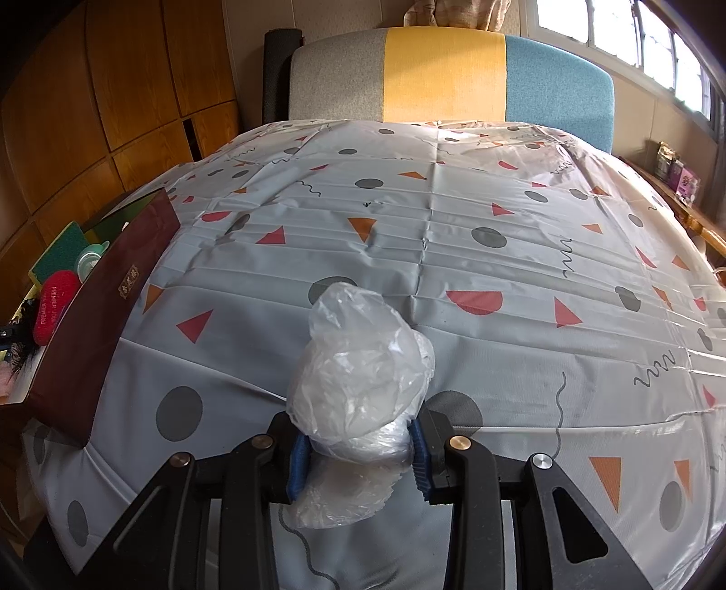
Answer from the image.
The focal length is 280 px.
Depth-wise, which is further back, point (551, 211) or point (207, 260)?
point (551, 211)
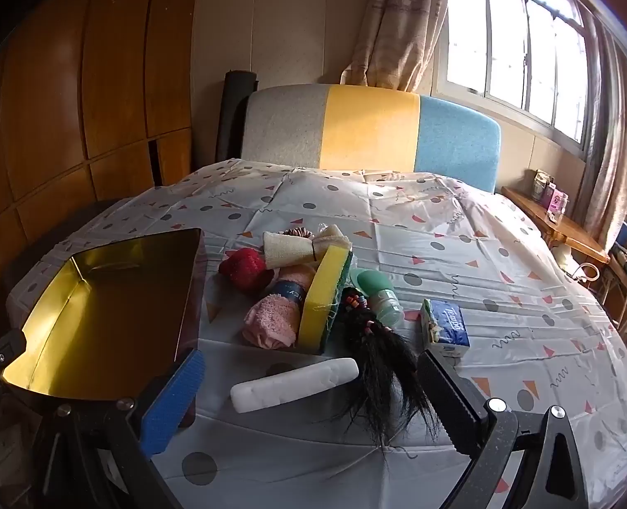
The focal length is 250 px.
Depth-wise, which is further back, point (204, 450) or point (449, 151)?
point (449, 151)
